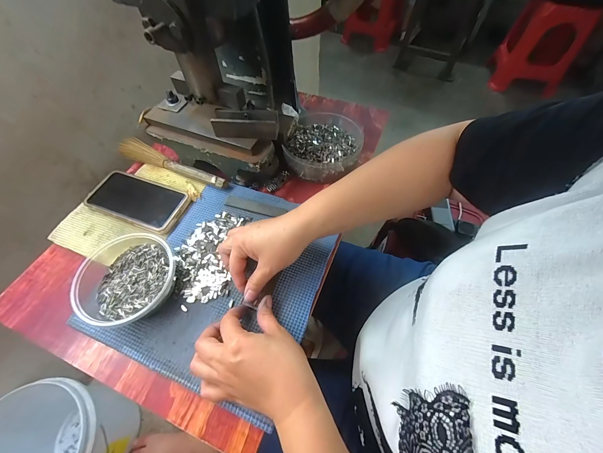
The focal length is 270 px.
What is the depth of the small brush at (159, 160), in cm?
45.7
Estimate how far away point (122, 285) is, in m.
0.308
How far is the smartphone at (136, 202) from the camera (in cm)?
42.2
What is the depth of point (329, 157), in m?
0.450
